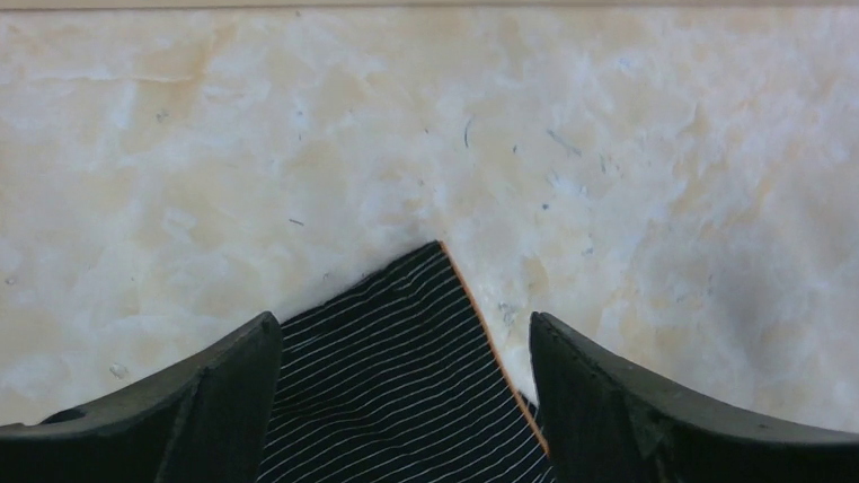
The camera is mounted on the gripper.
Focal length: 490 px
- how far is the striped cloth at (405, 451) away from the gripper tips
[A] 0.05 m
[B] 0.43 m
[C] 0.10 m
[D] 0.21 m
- [C] 0.10 m
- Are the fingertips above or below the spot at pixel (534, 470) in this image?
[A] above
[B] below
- [A] above
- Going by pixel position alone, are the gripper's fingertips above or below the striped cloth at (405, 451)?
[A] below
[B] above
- [B] above
